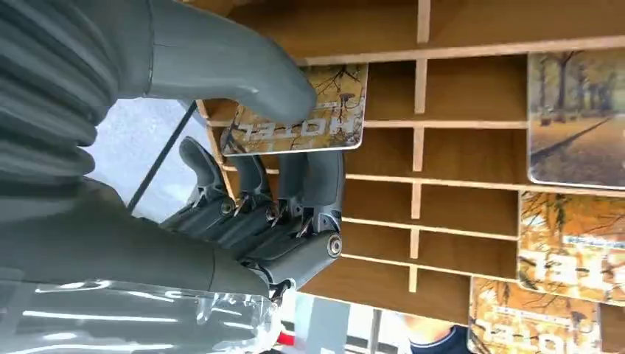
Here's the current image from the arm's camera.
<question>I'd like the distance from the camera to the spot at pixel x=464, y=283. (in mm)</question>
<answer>About 222 mm from the camera.</answer>
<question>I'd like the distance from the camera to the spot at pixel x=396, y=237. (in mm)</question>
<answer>About 219 mm from the camera.</answer>
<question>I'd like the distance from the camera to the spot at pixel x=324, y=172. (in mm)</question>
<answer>About 147 mm from the camera.</answer>
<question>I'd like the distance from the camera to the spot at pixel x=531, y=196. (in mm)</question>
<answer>About 170 mm from the camera.</answer>
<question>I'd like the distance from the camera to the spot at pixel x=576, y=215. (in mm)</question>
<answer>About 163 mm from the camera.</answer>
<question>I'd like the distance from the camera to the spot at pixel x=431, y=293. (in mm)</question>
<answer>About 224 mm from the camera.</answer>
